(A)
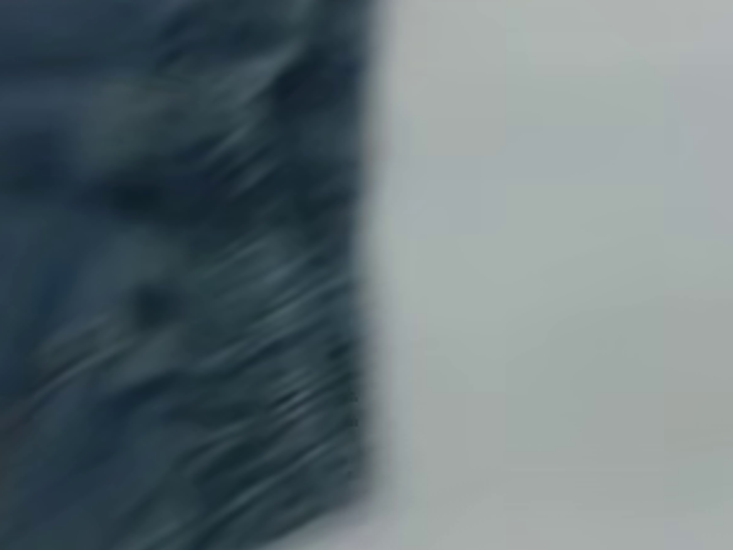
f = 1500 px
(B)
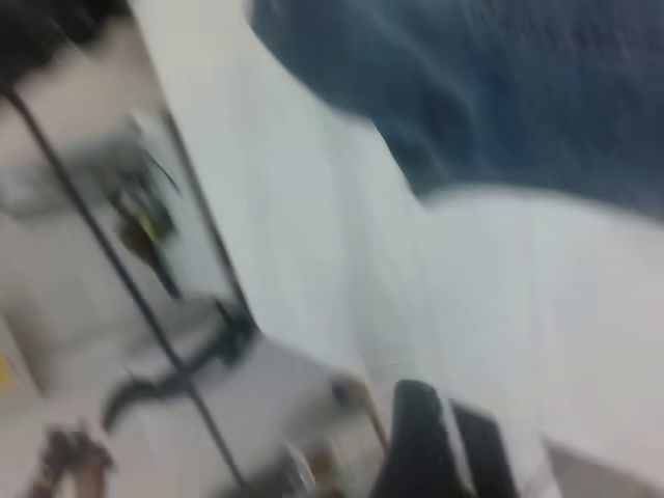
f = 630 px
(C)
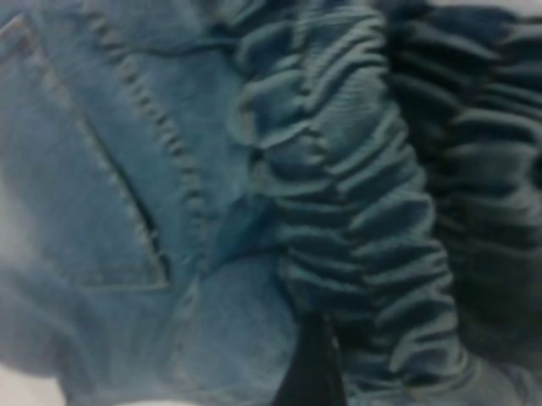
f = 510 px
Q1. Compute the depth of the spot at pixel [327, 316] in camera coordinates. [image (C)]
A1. 121 mm or so.

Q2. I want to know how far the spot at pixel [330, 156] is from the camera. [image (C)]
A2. The camera is 104 mm from the spot at pixel [330, 156].

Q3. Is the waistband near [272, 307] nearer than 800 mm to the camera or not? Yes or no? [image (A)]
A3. Yes.

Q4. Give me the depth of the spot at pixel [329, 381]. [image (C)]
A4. I'd say 93 mm.

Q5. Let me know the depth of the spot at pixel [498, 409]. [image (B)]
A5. The camera is 544 mm from the spot at pixel [498, 409].

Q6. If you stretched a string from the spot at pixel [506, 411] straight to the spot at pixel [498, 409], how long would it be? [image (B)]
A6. Around 13 mm.

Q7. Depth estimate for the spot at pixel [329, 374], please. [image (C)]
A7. Roughly 95 mm from the viewpoint.

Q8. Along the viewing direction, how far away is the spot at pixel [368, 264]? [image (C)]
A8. Its depth is about 107 mm.

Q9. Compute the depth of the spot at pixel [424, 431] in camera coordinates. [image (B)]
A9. 103 mm or so.

